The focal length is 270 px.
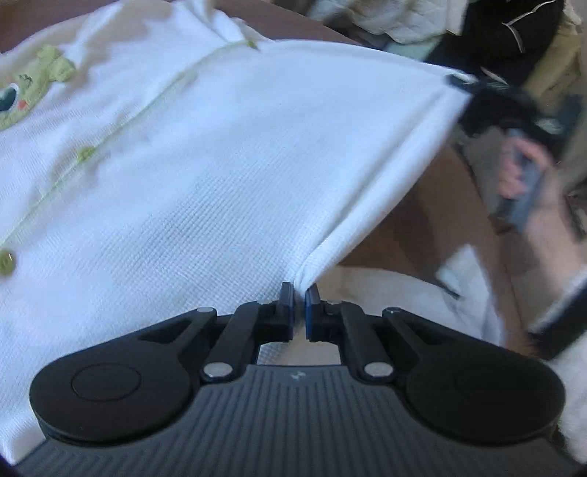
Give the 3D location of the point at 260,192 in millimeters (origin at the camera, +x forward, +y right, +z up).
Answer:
(174, -23, 29)

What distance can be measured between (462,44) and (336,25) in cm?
53.0

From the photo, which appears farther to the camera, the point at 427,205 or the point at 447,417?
the point at 427,205

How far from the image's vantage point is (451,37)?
75.4 cm

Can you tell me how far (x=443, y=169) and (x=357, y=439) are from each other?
0.48 metres

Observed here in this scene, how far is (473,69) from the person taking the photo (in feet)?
2.80

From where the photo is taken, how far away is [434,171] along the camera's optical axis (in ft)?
1.31

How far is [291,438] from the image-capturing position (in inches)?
1.68

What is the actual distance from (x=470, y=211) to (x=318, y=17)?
89.0 cm

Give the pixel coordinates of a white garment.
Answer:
[206, 176]

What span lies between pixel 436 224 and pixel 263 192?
26.1 cm

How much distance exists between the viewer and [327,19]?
777 millimetres

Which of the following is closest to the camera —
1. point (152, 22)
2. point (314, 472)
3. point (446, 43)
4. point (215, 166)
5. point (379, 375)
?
point (314, 472)

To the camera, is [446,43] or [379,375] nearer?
[379,375]

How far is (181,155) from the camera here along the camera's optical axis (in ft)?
0.58

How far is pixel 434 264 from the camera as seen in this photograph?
0.29 m

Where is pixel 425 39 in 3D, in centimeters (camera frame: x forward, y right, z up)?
(79.7, 51.8, 79.5)

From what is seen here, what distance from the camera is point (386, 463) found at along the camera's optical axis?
0.112ft
